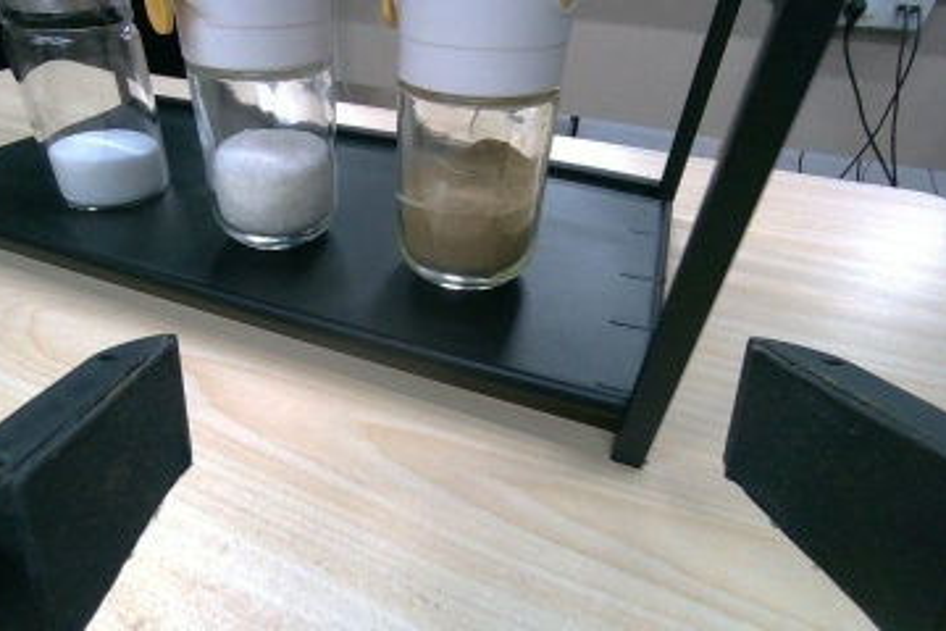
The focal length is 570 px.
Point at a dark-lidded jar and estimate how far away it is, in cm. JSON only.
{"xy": [93, 111], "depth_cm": 26.6}
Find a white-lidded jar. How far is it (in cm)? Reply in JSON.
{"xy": [264, 130], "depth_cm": 22.8}
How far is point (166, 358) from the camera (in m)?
0.075
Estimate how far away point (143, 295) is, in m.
0.253
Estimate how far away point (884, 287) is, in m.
0.280
